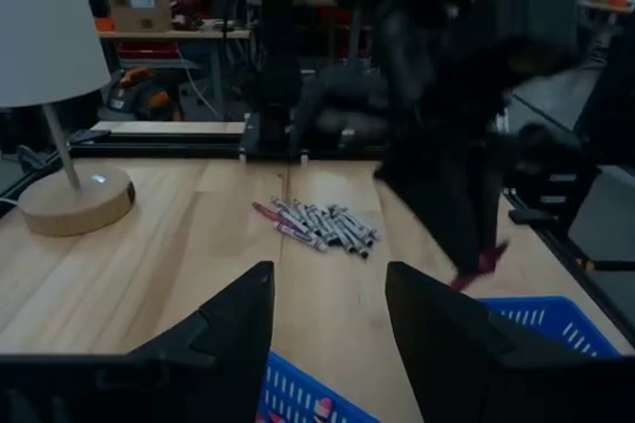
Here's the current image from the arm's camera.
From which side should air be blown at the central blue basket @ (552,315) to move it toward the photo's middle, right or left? Right
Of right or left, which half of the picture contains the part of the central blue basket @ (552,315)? Right
